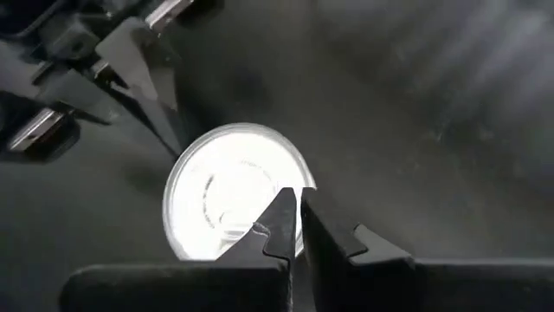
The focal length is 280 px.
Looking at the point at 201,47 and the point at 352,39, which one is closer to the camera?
the point at 352,39

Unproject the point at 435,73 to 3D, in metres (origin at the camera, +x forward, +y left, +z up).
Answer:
(0.222, -0.126, 0.065)

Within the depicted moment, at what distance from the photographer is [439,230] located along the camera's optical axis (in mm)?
192

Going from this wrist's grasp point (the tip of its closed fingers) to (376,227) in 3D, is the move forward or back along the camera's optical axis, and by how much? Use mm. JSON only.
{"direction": "forward", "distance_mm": 93}

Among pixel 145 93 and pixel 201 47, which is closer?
pixel 145 93

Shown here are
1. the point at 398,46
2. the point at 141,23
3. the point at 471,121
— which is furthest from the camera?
the point at 398,46

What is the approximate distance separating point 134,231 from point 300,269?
0.484 ft

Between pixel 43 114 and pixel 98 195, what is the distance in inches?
4.14

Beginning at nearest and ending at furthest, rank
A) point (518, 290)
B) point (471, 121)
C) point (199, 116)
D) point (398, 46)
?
1. point (518, 290)
2. point (471, 121)
3. point (398, 46)
4. point (199, 116)

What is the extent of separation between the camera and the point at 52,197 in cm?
27.6

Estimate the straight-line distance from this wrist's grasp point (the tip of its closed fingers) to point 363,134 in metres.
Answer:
0.131

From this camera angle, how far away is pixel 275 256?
0.194ft

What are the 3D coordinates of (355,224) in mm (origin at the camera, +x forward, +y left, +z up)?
(75, -21, -18)

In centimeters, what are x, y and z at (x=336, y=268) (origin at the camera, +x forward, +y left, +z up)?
(6.6, -1.4, -2.6)

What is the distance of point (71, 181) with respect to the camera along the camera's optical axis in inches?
10.86

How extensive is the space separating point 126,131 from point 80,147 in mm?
55

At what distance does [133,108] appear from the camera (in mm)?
182

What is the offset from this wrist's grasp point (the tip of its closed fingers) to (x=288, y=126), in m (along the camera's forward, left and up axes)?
(0.129, 0.000, 0.042)

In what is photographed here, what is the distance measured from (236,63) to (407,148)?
168 millimetres

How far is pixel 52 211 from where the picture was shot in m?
0.271

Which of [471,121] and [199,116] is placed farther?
[199,116]

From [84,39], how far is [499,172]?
27.8cm

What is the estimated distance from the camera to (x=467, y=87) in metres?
0.213

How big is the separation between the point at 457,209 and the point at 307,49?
0.174 m

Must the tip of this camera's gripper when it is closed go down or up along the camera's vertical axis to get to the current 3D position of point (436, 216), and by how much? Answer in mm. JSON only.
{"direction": "down", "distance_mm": 23}

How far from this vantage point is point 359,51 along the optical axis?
0.241 m

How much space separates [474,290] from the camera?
0.036 metres
